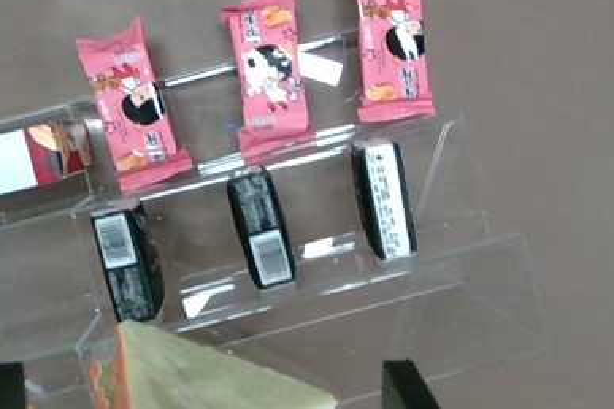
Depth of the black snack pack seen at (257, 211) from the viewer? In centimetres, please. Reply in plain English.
Roughly 38.4 cm from the viewpoint.
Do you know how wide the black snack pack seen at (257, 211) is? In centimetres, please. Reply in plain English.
Around 2.9 cm across.
